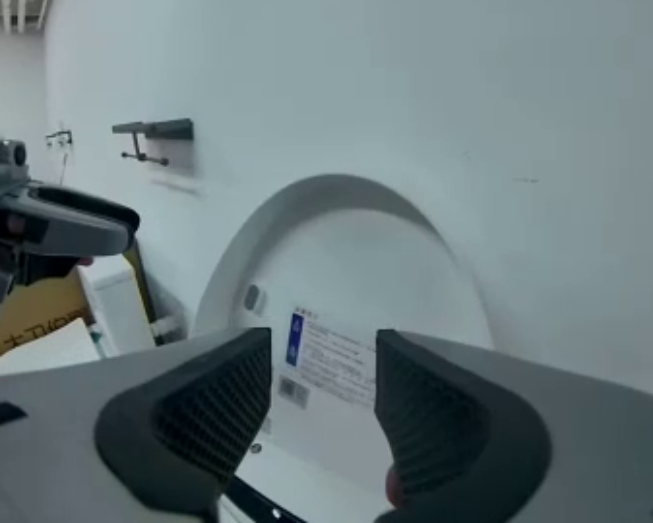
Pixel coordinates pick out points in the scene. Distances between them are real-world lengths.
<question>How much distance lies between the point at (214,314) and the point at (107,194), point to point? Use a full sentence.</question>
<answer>Taking depth into account, the point at (214,314) and the point at (107,194) are 119.5 cm apart.</answer>
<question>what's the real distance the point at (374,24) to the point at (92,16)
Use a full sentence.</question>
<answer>The actual distance between the point at (374,24) and the point at (92,16) is close to 150.4 cm.</answer>
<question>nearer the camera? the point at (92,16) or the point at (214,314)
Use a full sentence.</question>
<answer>Weighing the point at (92,16) against the point at (214,314) for camera distance, the nearer is the point at (214,314).</answer>
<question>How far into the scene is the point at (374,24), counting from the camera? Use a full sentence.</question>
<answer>The depth at the point at (374,24) is 27.8 cm.</answer>
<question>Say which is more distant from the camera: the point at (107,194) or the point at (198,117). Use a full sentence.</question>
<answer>Between the point at (107,194) and the point at (198,117), the object deeper in the scene is the point at (107,194).</answer>
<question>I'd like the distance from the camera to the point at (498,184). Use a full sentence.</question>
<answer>The point at (498,184) lies at roughly 28.0 cm from the camera.</answer>
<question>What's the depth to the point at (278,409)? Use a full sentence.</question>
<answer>In this image, the depth of the point at (278,409) is roughly 45.1 cm.</answer>
